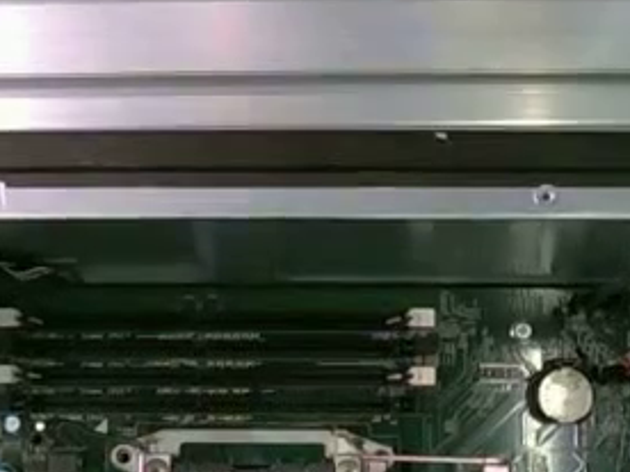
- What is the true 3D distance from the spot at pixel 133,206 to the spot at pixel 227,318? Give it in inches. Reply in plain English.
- Measured point to point, the spot at pixel 133,206 and the spot at pixel 227,318 are 5.9 in apart.
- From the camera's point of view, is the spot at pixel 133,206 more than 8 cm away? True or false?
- True
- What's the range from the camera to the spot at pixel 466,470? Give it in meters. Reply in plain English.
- The estimated depth of the spot at pixel 466,470 from the camera is 0.331 m.
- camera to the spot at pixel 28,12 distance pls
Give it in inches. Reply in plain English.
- The depth of the spot at pixel 28,12 is 14.5 in.
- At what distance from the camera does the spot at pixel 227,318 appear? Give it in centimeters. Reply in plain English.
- The spot at pixel 227,318 has a depth from the camera of 33.3 cm.
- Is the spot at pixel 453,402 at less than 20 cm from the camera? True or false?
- False
